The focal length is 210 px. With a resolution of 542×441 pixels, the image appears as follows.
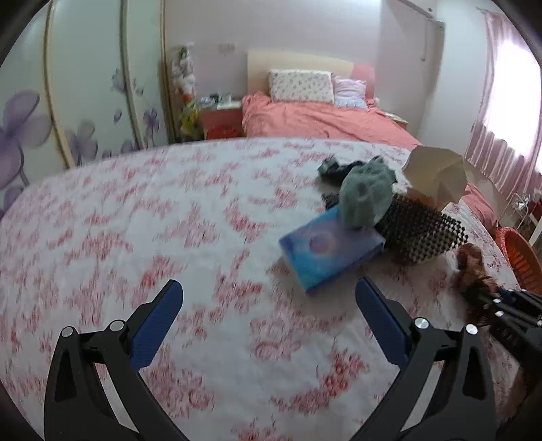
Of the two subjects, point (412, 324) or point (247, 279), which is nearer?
point (412, 324)

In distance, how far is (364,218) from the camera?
0.14 metres

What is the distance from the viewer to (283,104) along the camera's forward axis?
5.462ft

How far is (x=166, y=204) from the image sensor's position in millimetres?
236

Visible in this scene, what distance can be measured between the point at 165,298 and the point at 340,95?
2.35m

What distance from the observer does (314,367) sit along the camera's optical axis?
0.379ft

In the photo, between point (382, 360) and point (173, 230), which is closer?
point (382, 360)

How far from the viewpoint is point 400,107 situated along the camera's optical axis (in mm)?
2156

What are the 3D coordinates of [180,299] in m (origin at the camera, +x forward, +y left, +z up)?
(0.103, 0.050, -0.043)

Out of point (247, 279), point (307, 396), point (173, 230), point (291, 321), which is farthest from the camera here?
point (173, 230)

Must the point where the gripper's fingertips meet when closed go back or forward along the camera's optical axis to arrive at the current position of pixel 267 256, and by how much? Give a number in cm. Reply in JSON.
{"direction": "forward", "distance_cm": 5.7}

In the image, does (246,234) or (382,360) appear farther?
(246,234)

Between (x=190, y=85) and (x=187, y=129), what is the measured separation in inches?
19.32

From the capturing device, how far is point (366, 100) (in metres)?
1.95

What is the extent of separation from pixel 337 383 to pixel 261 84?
7.496 feet

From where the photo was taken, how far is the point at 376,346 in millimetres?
123

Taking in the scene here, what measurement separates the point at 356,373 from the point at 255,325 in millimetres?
83

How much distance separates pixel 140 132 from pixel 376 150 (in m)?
1.62

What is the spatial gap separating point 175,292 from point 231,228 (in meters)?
0.12

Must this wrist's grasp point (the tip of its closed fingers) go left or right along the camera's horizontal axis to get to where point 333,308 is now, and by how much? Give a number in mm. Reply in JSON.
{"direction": "right", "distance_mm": 50}

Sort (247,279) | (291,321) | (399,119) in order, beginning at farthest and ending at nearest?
1. (399,119)
2. (247,279)
3. (291,321)

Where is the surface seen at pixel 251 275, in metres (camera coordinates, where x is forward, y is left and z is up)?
(0.171, 0.016, -0.045)

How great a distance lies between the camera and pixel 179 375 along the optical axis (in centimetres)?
10.5

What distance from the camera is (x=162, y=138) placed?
179.5 centimetres

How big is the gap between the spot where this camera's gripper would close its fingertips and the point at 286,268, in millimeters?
50

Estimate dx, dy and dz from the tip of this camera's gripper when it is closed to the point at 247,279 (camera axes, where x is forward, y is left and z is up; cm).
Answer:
(3.8, 1.8, -1.3)

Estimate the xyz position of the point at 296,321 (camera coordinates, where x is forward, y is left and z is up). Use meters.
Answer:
(0.142, -0.020, -0.074)
